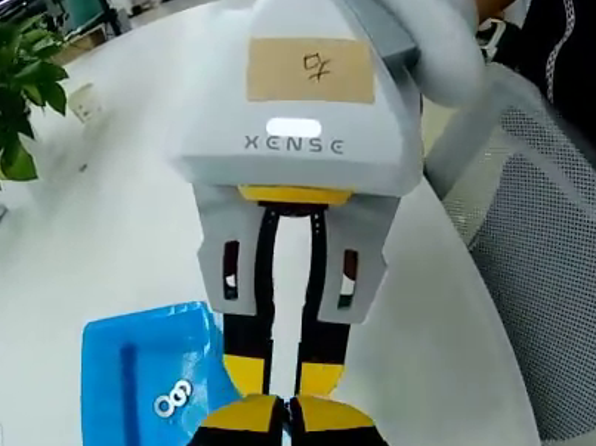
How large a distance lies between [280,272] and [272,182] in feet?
0.732

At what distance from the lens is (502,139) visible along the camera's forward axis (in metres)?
0.267

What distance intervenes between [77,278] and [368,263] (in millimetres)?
346

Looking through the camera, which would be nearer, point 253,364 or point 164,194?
point 253,364

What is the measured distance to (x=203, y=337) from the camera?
0.791ft

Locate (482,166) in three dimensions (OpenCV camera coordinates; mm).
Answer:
(202, -67, 296)

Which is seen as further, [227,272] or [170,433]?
[170,433]

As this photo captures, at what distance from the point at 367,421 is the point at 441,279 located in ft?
0.698

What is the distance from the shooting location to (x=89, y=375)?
18.7 centimetres

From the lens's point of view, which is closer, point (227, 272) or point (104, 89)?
point (227, 272)

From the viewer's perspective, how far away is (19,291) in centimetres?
30.2

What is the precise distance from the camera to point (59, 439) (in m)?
0.186

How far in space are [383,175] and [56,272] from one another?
421mm

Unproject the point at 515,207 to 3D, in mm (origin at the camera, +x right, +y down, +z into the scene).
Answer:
(222, -22, 264)

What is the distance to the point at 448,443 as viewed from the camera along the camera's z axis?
0.174m

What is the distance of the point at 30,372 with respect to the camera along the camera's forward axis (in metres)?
0.230

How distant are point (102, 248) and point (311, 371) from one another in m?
0.312

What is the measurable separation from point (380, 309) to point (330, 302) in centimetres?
13.7

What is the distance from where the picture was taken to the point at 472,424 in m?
0.180

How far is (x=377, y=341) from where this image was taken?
0.235 m

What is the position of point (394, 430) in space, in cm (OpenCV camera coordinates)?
(7.5, 15.4, 18.9)

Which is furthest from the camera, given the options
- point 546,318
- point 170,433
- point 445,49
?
point 546,318

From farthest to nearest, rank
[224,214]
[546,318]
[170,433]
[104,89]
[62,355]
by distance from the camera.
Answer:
[104,89]
[62,355]
[546,318]
[170,433]
[224,214]
